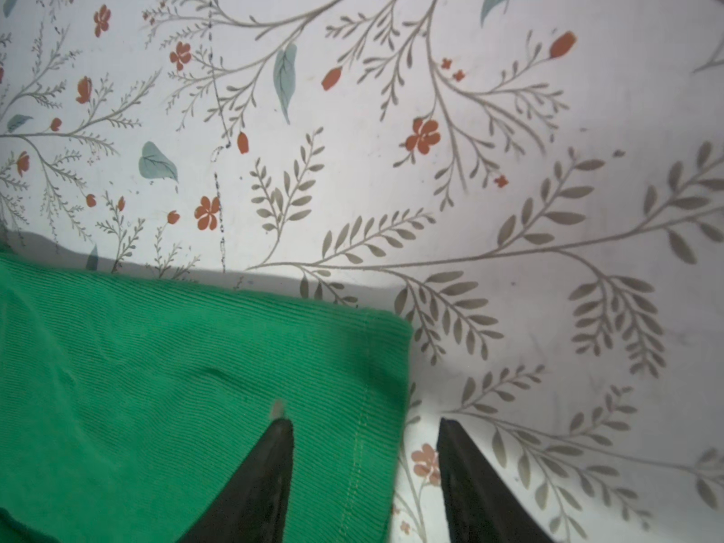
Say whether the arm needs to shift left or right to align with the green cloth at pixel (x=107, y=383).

left

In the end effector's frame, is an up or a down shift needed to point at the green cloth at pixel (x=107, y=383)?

down

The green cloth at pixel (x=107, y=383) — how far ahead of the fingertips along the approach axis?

6.0 cm

